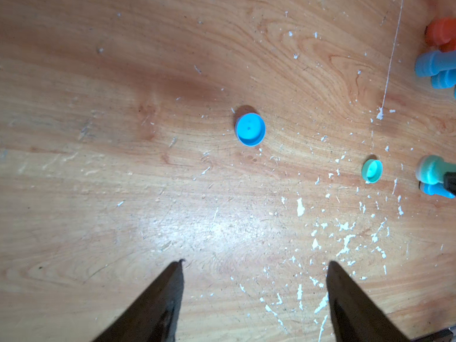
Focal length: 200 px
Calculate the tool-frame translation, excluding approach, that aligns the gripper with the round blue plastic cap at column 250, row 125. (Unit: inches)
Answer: left 0.1 inches, then up 1.3 inches
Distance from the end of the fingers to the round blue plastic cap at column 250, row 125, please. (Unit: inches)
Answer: 4.4 inches
